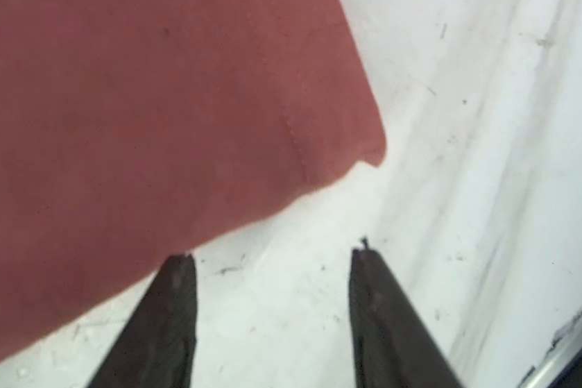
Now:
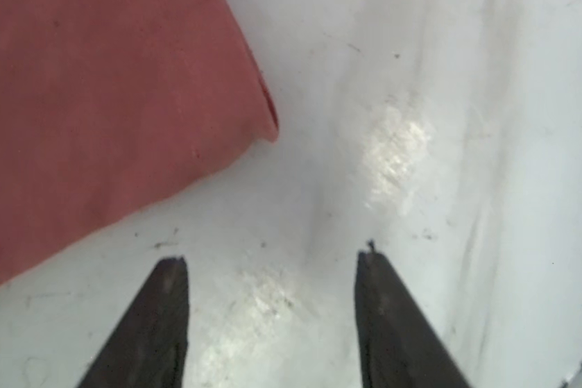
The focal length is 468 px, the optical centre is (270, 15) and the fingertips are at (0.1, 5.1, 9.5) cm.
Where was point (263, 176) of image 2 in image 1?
[333, 206]
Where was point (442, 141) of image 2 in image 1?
[485, 178]
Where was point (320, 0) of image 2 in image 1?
[410, 43]
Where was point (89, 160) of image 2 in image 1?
[187, 178]
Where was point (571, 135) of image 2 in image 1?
[577, 177]
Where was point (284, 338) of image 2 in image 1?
[327, 349]
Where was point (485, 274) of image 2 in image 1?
[495, 288]
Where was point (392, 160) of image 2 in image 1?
[443, 193]
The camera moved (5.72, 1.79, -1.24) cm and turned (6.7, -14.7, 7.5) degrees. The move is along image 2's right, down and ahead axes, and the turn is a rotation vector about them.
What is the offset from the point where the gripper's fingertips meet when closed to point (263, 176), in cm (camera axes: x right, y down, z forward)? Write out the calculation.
In image 1: (333, 206)
Lens distortion: small
With the camera's turn undone = (333, 206) rotated by (-6.7, 14.7, -7.5) degrees = (503, 273)
Disparity in x = 503 − 263 = 240 px
Pixels from centre = 503 − 270 = 233 px
Depth = (focal length × move right − pixels from centre × move ahead) / disparity = (468 × 5.72 − 233 × (-1.24)) / 240 = (2676.96 − (-288.92)) / 240 = 2965.88 / 240 = 12.4 cm
Right of the camera ≈ -0.2 cm
Down from the camera ≈ 4.0 cm
From the fingertips = (right, down, depth) − fingertips = (-0.2, 4.0, 12.4) − (0.1, 5.1, 9.5) = (-0.3, -1.1, 2.9) cm
Between the fingers? no
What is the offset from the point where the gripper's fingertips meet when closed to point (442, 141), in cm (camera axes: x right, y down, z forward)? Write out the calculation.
In image 1: (485, 178)
Lens distortion: small
With the camera's turn undone = (485, 178) rotated by (-6.7, 14.7, -7.5) degrees = (702, 234)
Disparity in x = 702 − 442 = 260 px
Pixels from centre = 702 − 270 = 432 px
Depth = (focal length × move right − pixels from centre × move ahead) / disparity = (468 × 5.72 − 432 × (-1.24)) / 260 = (2676.96 − (-535.68)) / 260 = 3212.64 / 260 = 12.4 cm
Right of the camera ≈ 4.6 cm
Down from the camera ≈ 3.1 cm
From the fingertips = (right, down, depth) − fingertips = (4.6, 3.1, 12.4) − (0.1, 5.1, 9.5) = (4.5, -2.0, 2.9) cm
Between the fingers? no
